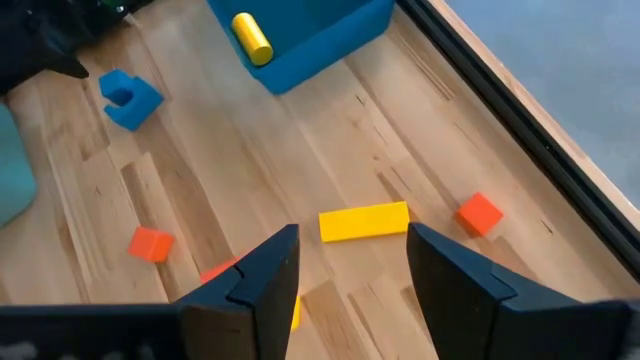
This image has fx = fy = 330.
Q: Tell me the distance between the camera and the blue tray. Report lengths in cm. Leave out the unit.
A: 34.2
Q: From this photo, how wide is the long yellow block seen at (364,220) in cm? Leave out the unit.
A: 3.1
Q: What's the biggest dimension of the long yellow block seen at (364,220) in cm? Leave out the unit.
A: 9.1
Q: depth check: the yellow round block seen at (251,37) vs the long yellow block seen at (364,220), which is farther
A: yellow round block
